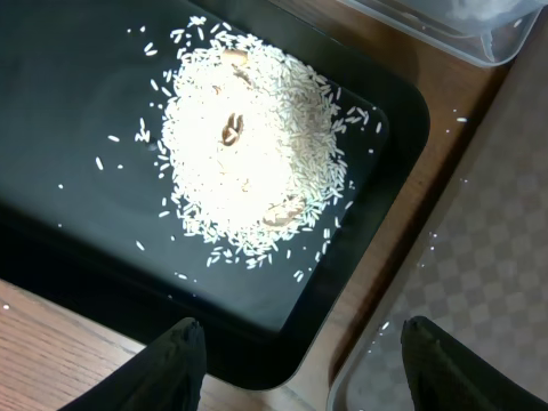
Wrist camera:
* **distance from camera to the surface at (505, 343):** 23.6 centimeters.
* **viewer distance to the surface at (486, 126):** 21.7 centimeters.
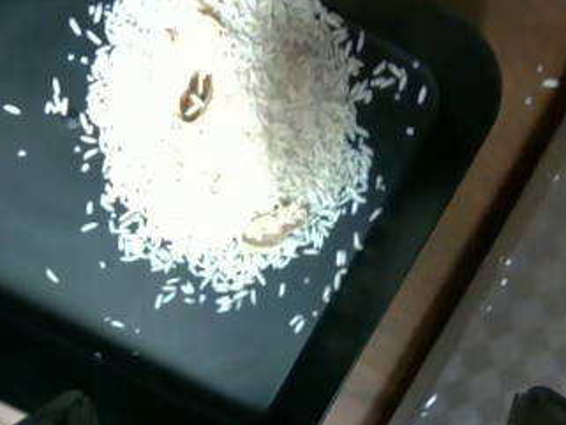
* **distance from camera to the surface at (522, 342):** 23.6 centimeters.
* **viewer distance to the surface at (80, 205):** 22.7 centimeters.
